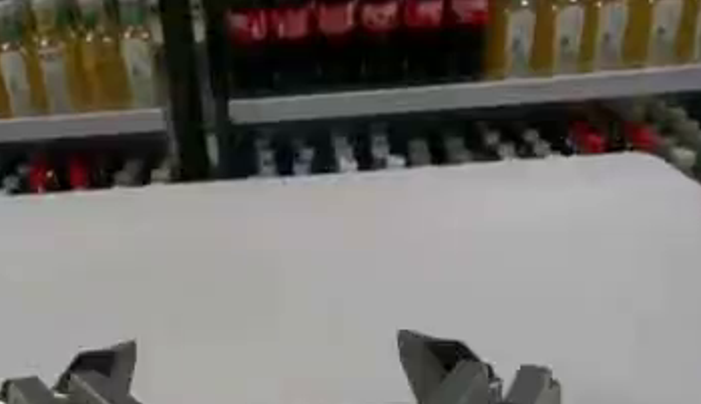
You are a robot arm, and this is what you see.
Query: Give an estimate of the distance between the point at column 173, row 193 and the point at column 246, row 250. (Unit: metres)
Result: About 0.139 metres
Query: Is the camera closer to the point at column 236, row 376 than to the point at column 246, row 250?
Result: Yep
Query: Distance between the point at column 555, row 29 and the point at column 611, row 300 please
(Unit: metres)
Result: About 0.761 metres
